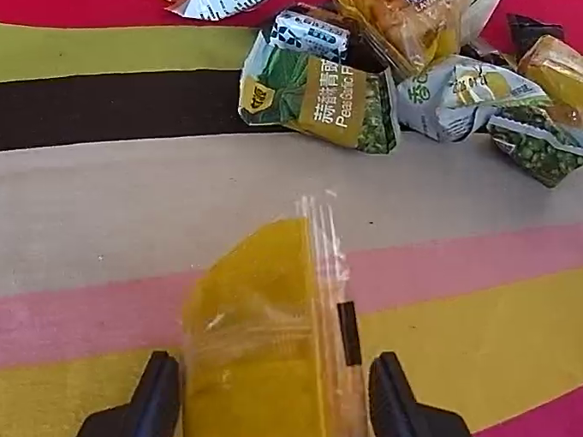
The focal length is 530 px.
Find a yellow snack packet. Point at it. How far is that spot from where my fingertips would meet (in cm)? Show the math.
Where the fingertips would meet: pixel (274, 375), depth ≈ 13.1 cm
Yellow snack packet: pixel (276, 416), depth ≈ 9.6 cm
Forward = object depth − fingertip depth = 9.6 − 13.1 = -3.5 cm
Right of the fingertips ≈ 0.0 cm
Down from the fingertips ≈ -0.1 cm
Straight-line distance = √(forward² + right² + down²) = √((-3.5)² + 0.0² + (-0.1)²) = 3.5 cm
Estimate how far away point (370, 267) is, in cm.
16.8
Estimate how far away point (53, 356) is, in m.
0.125
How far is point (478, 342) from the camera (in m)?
0.157
